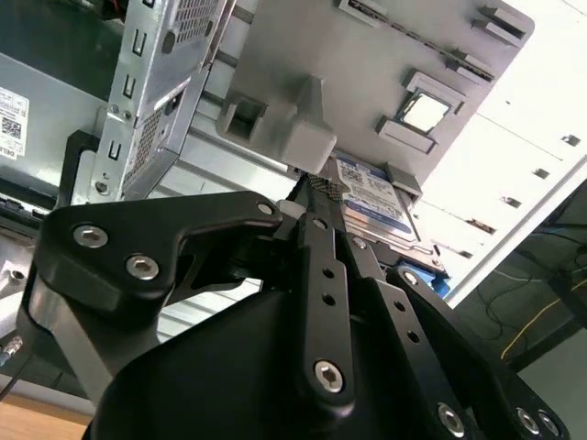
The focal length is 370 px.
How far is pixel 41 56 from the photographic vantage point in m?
0.297

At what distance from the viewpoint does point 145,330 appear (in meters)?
0.072

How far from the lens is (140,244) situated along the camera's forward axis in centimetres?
7.7

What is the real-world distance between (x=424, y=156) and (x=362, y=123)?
0.224 feet

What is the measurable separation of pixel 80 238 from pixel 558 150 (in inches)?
16.98

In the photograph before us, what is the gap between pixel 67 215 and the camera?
74 mm

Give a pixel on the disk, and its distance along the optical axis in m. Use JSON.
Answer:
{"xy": [371, 196], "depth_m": 0.299}

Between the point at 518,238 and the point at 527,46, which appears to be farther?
the point at 518,238

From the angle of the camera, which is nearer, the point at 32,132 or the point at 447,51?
the point at 32,132

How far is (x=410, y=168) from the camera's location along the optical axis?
0.370 metres

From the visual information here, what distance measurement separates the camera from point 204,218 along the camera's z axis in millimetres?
95

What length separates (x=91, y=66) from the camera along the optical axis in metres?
0.304

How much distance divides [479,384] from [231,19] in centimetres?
32.4

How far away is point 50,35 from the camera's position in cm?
29.0

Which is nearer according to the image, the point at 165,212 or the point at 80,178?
the point at 165,212

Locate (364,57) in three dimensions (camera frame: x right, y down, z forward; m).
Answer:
(0.064, -0.141, 0.317)

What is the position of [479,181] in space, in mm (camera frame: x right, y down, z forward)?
(199, -40, 385)

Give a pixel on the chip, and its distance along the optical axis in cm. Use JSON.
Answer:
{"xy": [424, 112], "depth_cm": 33.1}
